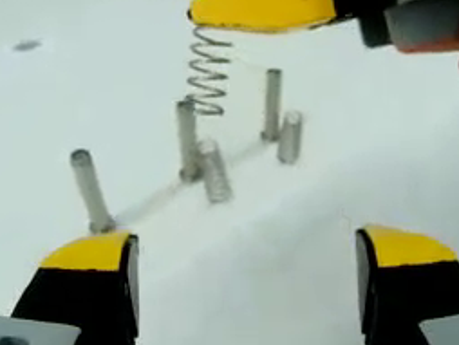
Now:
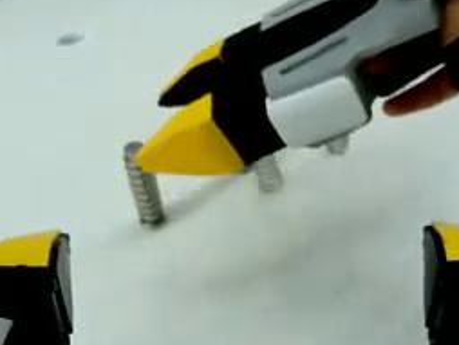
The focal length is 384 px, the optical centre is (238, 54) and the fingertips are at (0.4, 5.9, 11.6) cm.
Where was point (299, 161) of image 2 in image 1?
[249, 172]
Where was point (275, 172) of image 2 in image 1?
[224, 183]
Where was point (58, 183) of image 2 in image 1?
[12, 192]
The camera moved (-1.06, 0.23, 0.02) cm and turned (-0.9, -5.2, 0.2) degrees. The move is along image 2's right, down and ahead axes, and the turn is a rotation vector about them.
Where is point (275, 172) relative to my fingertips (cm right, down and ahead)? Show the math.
In image 1: (224, 183)
Lens distortion: too large to triangulate
Depth ≈ 24.5 cm
Right of the camera ≈ 2.4 cm
Down from the camera ≈ 7.8 cm
From the fingertips = (right, down, depth) - fingertips = (2.4, 7.8, 24.5) - (0.4, 5.9, 11.6) = (2.0, 1.9, 12.9) cm
Would the fingertips close on that exact spot? no
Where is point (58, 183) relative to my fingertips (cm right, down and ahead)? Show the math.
In image 1: (12, 192)
Lens distortion: too large to triangulate
Depth ≈ 23.8 cm
Right of the camera ≈ -12.7 cm
Down from the camera ≈ 9.1 cm
From the fingertips = (right, down, depth) - fingertips = (-12.7, 9.1, 23.8) - (0.4, 5.9, 11.6) = (-13.1, 3.2, 12.2) cm
Would the fingertips close on that exact spot? no
